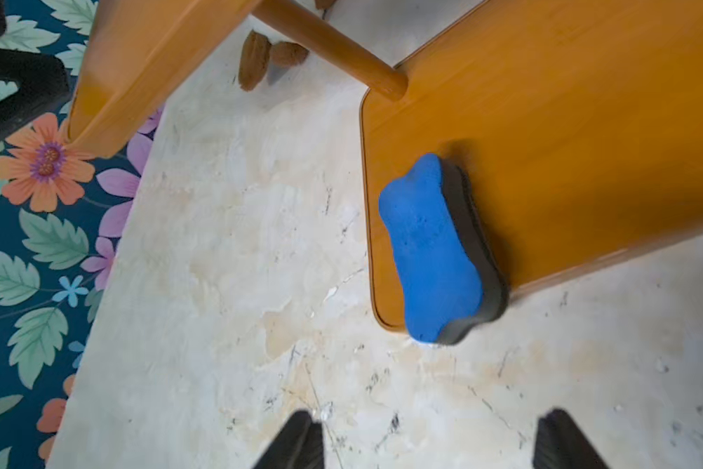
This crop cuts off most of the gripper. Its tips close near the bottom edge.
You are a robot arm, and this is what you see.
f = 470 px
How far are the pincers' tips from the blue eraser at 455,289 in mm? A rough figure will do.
77 mm.
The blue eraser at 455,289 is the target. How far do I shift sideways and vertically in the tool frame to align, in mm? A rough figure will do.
Right by 15 mm / down by 25 mm.
